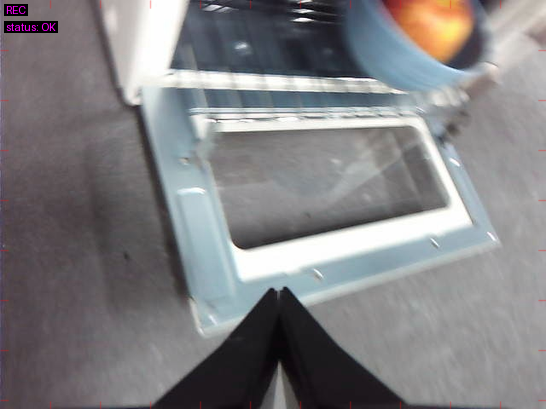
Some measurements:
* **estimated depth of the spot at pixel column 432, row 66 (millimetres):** 301
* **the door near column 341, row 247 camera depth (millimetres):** 284
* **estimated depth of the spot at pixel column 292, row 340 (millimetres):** 87
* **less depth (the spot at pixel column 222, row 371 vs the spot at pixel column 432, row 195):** spot at pixel column 222, row 371
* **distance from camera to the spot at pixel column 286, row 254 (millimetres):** 261
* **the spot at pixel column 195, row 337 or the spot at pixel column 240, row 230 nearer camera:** spot at pixel column 195, row 337
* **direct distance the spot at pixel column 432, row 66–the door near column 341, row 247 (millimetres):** 158
